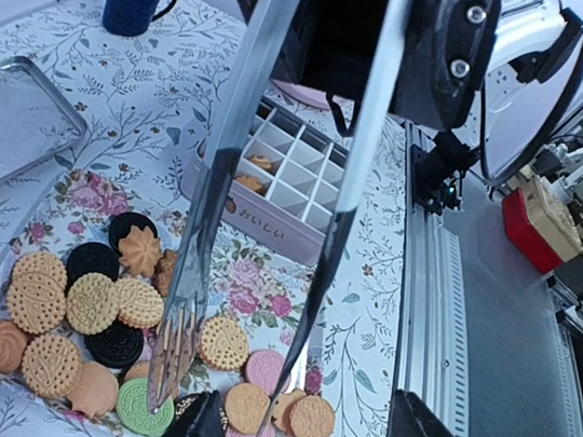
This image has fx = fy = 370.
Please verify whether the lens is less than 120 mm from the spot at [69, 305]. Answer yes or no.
no
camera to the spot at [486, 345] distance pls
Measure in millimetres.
491 mm
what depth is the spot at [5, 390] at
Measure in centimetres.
19.3 cm
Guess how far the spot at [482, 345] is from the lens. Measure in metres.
0.486 m
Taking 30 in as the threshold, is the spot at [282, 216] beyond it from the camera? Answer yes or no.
no
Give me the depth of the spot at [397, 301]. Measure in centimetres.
45.5 cm
